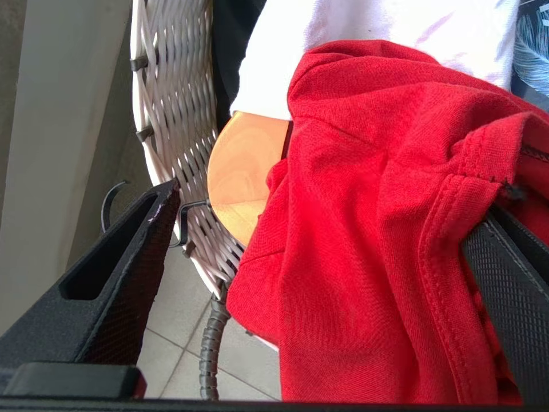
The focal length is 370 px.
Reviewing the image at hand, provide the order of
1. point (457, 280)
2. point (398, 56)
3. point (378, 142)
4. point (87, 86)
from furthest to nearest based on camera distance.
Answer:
point (87, 86)
point (398, 56)
point (378, 142)
point (457, 280)

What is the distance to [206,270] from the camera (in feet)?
0.823

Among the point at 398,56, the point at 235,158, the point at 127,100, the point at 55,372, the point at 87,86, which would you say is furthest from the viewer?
the point at 127,100

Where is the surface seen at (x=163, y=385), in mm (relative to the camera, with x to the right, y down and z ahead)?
(-247, 399, 829)

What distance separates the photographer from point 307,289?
0.126m

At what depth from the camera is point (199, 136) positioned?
0.253 meters

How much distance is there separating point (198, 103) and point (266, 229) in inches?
4.82

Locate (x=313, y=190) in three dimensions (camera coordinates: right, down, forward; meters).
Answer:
(0.014, -0.006, 0.133)

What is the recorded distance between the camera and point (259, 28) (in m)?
0.182

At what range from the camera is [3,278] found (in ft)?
1.537

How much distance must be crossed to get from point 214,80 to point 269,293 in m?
0.162

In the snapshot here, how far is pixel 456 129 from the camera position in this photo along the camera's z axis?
0.100 metres

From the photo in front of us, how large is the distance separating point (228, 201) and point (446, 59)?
13.1 cm

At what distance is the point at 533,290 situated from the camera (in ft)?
0.251

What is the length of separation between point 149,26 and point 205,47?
0.053 m

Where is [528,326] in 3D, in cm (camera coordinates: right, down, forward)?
(5.4, 2.6, 7.7)

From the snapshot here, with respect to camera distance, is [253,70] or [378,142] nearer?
[378,142]

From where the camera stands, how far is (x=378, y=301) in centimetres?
11.2

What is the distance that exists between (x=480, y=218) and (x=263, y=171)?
0.399ft

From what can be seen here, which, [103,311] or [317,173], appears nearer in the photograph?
[103,311]

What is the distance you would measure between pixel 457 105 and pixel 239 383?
0.788 metres

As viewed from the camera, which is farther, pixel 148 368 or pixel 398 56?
pixel 148 368

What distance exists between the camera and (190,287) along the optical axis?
0.697m
